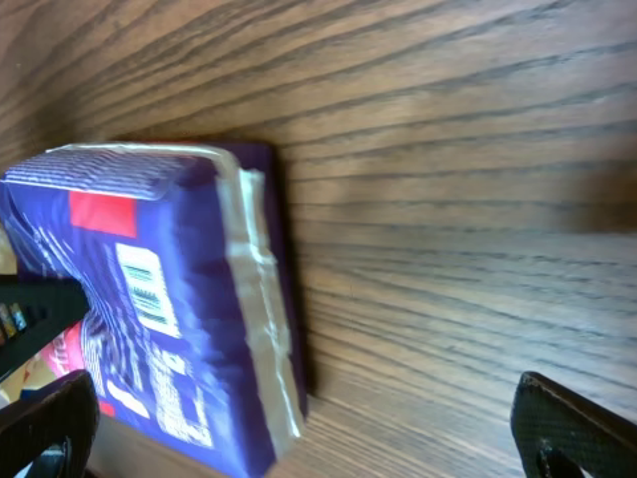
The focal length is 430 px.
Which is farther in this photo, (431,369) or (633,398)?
(431,369)

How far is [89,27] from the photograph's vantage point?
191 mm

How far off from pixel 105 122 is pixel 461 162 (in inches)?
6.96

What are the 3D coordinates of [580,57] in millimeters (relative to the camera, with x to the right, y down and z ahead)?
(60, -42, 100)

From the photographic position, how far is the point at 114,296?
0.167 m

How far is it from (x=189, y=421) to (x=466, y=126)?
0.149 m

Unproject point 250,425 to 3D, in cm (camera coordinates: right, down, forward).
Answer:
(-2.6, 7.0, 16.0)

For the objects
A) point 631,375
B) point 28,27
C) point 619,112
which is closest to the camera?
point 619,112

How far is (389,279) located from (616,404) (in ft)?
0.249

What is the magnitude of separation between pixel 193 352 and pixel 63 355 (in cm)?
11.1

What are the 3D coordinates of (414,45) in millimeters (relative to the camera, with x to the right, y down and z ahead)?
(26, -53, 119)

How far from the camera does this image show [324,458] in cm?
22.4

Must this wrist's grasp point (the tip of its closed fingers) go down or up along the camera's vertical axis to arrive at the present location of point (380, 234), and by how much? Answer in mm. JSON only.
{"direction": "up", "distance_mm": 36}

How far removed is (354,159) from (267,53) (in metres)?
0.047

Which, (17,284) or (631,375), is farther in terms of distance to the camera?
(17,284)

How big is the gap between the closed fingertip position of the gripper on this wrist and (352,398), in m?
0.107

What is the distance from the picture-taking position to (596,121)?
0.341 ft

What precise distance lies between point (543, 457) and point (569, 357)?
0.056m

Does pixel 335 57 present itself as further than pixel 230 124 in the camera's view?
No

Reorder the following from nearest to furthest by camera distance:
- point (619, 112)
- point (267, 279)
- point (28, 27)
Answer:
point (619, 112), point (267, 279), point (28, 27)

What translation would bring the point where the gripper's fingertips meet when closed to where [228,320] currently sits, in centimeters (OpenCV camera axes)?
(-2.7, -0.6, 5.3)

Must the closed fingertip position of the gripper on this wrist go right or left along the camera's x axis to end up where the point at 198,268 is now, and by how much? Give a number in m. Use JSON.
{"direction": "left", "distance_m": 0.035}

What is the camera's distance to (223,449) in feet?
0.541

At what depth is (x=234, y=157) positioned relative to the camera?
0.474ft

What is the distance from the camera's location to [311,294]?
18.1cm

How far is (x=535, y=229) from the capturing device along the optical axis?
0.398 feet

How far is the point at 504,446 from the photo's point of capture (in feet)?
0.516
